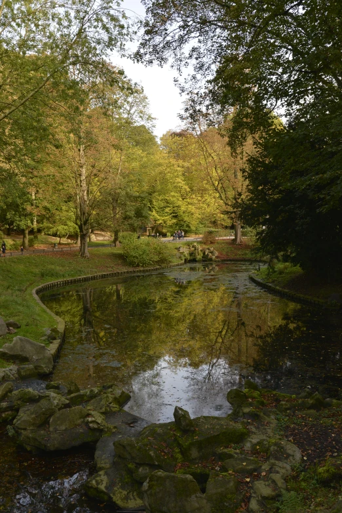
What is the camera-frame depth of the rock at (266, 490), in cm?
442.2
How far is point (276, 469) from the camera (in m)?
4.828
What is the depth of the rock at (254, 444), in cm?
561.7
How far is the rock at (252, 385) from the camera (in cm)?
816.4
